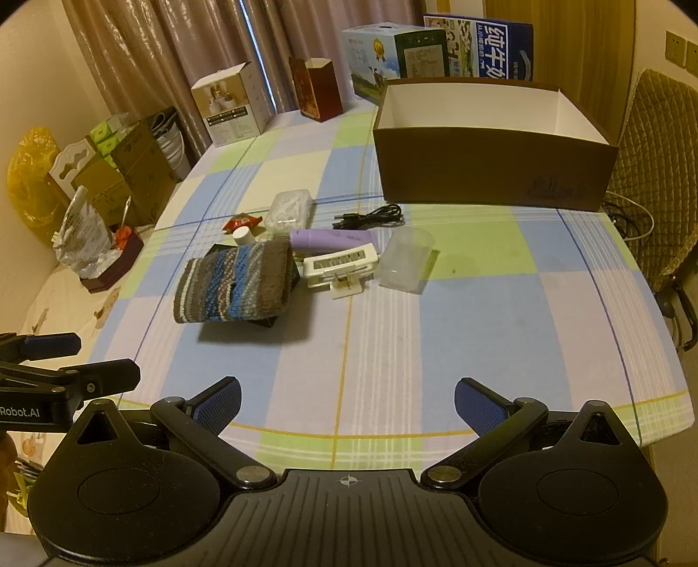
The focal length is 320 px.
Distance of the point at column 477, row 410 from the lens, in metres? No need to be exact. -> Approximately 0.11 m.
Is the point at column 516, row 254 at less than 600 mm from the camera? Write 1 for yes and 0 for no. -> 1
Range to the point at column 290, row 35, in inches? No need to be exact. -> Around 45 in.
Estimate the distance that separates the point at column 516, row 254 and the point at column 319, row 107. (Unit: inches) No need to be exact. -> About 22 in, straight-line.
